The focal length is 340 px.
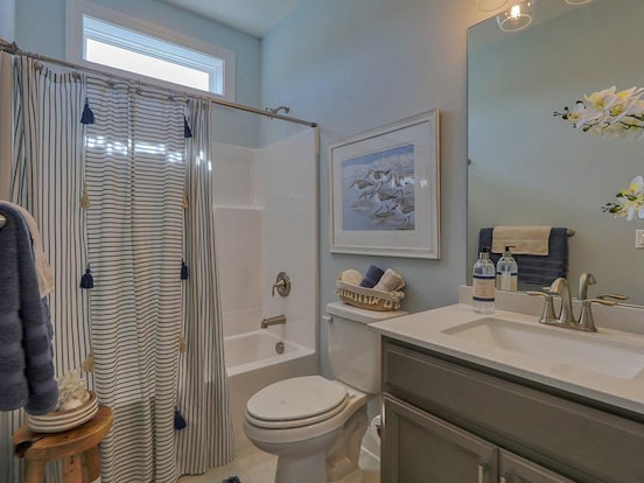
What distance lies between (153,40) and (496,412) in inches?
115

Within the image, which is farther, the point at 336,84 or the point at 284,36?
the point at 284,36

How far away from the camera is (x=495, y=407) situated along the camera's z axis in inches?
33.1

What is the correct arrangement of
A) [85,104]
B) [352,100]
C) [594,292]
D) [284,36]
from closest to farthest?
[594,292]
[85,104]
[352,100]
[284,36]

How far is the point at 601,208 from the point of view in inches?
43.4

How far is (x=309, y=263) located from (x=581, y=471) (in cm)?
174

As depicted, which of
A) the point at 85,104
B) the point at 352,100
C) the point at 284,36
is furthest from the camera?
the point at 284,36

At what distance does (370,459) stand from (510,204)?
1.48 meters

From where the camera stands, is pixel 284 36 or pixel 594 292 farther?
pixel 284 36

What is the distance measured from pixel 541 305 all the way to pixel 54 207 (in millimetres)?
1945

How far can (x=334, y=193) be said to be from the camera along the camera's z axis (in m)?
2.10

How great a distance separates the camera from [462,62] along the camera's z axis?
57.4 inches

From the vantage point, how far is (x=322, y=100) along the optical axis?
221 centimetres

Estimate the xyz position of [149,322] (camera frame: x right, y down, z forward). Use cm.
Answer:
(-82, 39, 163)

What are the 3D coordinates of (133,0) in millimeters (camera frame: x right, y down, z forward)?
(-1266, -1620, 2293)

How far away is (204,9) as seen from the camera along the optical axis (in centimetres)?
246

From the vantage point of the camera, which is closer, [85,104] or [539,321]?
[539,321]

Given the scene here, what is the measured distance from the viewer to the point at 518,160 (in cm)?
130

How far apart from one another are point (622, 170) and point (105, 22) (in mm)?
2896

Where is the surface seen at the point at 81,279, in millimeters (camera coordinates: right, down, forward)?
(-1023, 162, 1459)

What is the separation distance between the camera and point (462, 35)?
1458mm

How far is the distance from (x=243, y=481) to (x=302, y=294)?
1.09 metres

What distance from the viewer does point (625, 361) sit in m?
0.91
